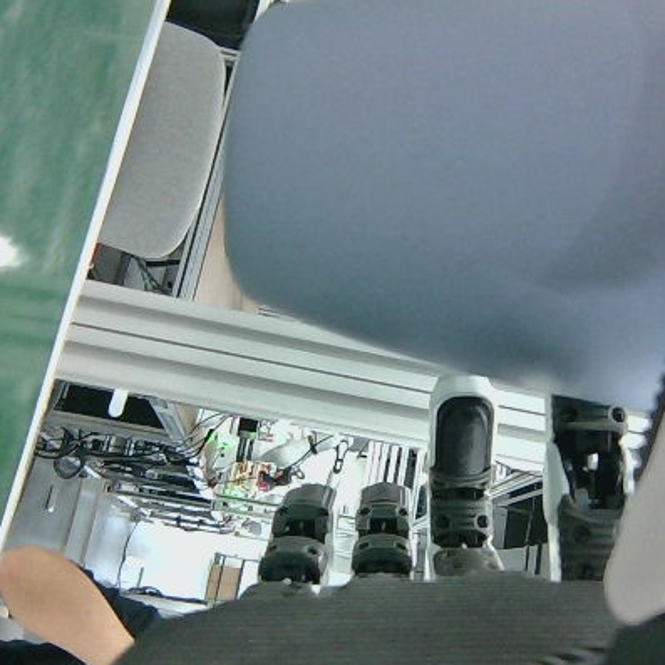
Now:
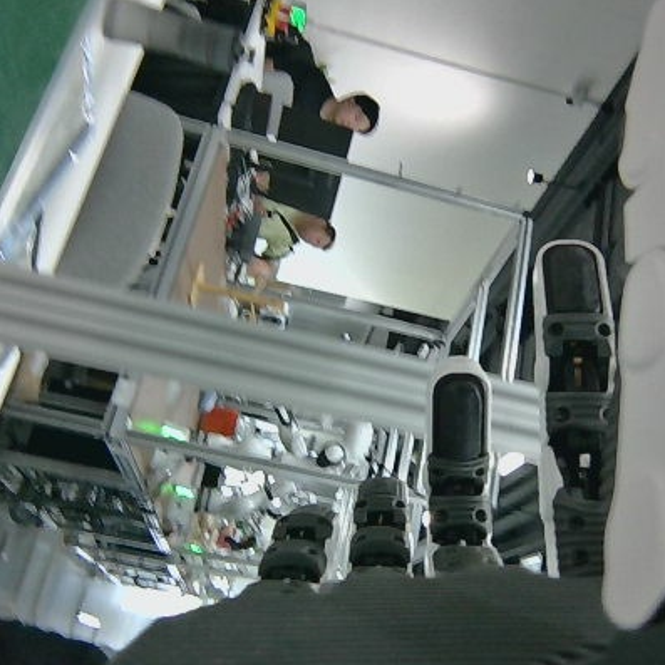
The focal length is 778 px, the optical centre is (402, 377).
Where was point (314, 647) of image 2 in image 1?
on the gripper
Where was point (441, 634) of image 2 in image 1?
on the gripper
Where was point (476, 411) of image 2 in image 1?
moved
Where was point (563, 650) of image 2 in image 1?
on the gripper
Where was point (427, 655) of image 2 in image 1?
on the gripper
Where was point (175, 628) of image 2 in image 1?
on the gripper
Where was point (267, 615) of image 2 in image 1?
on the gripper
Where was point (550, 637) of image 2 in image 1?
on the gripper
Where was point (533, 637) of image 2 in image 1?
on the gripper
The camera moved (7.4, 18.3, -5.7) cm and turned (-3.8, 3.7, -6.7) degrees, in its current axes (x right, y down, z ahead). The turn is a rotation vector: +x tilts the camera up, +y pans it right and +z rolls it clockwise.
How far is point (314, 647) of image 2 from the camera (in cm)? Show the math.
In image 1: it moves with the camera, so can't triangulate
Depth ≈ 9.2 cm
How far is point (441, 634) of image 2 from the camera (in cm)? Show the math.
In image 1: it moves with the camera, so can't triangulate
Depth ≈ 9.5 cm
